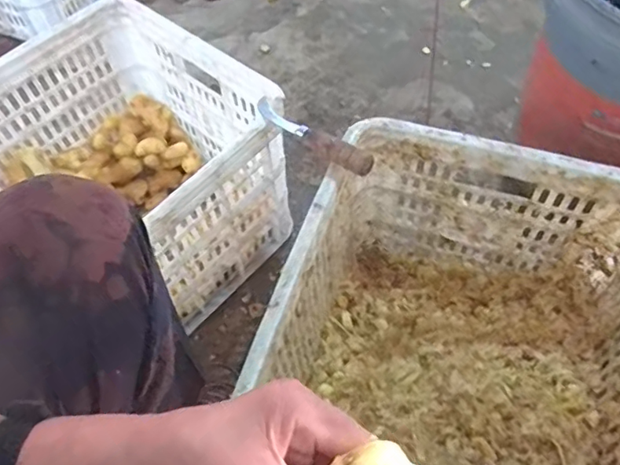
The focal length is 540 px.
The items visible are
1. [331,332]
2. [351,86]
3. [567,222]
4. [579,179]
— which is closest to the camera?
[579,179]

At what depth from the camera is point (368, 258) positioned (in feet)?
2.728

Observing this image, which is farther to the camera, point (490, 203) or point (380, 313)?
point (380, 313)

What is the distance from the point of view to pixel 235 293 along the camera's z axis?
845 millimetres

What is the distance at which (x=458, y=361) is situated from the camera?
2.163 feet

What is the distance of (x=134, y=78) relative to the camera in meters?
0.886

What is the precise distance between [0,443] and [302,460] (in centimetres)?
16.1

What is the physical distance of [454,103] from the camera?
1.015 m

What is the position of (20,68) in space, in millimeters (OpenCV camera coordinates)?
(-387, -219, 726)

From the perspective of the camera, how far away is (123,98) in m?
0.897

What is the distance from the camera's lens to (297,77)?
1.072 meters

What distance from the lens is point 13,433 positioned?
0.960ft

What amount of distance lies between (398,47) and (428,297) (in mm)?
581

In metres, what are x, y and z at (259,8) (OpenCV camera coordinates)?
(-0.110, -0.491, 1.189)

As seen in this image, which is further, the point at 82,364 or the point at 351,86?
the point at 351,86

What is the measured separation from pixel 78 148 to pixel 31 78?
147mm

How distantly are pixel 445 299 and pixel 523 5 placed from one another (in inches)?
29.16

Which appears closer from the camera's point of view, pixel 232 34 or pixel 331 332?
pixel 331 332

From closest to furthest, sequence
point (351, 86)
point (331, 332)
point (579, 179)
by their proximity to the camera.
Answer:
point (579, 179)
point (331, 332)
point (351, 86)

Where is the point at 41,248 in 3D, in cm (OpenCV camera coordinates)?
(-16.4, 1.0, 33.2)

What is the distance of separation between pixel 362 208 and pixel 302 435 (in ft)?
1.629

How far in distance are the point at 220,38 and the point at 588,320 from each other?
888mm

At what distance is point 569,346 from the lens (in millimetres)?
646
